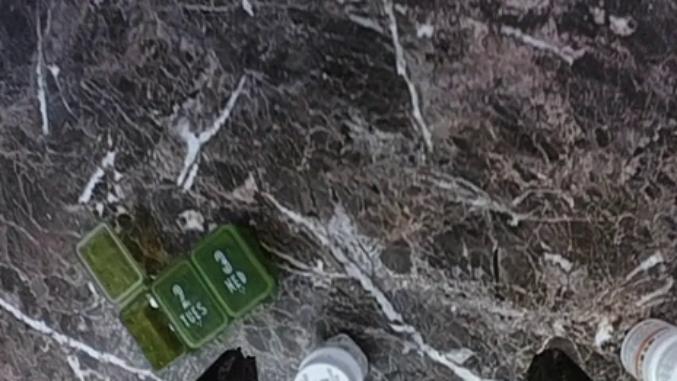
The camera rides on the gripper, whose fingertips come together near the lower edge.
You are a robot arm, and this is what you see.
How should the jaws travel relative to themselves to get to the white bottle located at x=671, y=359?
119 mm to the right, then 79 mm down, then 53 mm forward
